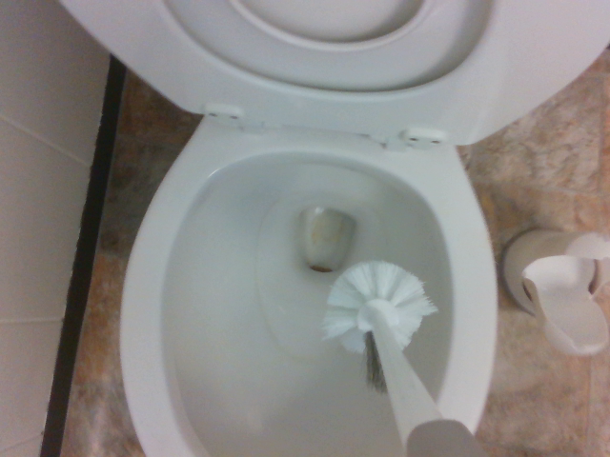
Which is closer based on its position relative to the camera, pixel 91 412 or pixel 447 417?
pixel 447 417

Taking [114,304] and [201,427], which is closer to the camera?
[201,427]

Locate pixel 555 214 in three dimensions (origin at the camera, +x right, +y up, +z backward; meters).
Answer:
(0.389, 0.011, -0.911)

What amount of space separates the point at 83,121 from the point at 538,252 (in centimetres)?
72.3

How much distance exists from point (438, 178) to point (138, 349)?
322mm

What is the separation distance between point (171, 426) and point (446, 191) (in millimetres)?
332

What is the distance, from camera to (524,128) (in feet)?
3.06

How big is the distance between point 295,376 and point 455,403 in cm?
19.7

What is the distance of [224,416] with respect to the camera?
1.872 feet

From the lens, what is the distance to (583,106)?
929 mm

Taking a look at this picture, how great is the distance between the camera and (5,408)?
0.85 m

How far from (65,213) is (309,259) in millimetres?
414

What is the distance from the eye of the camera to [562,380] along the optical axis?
2.889 feet

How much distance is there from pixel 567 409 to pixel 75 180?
838 mm

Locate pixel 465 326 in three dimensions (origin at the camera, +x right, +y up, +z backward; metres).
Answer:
(0.146, -0.096, -0.532)

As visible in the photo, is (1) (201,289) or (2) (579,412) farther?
(2) (579,412)

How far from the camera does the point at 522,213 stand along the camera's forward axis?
908mm

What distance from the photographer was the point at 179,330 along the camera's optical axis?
0.57 m

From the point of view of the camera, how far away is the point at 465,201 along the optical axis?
1.813ft

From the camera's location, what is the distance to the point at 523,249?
85.8cm

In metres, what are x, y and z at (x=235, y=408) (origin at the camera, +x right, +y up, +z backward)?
(-0.071, -0.188, -0.584)
